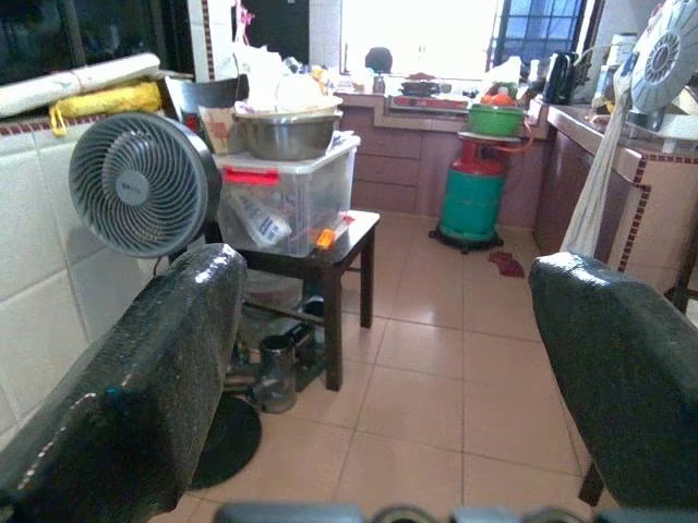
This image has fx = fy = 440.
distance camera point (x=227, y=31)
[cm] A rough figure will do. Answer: 129 cm
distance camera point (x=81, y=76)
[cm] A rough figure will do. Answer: 88 cm
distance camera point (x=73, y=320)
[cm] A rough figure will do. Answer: 91 cm
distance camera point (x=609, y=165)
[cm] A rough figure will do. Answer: 126 cm
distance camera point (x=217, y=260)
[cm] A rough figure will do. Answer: 9 cm
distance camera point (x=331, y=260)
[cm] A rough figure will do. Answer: 110 cm
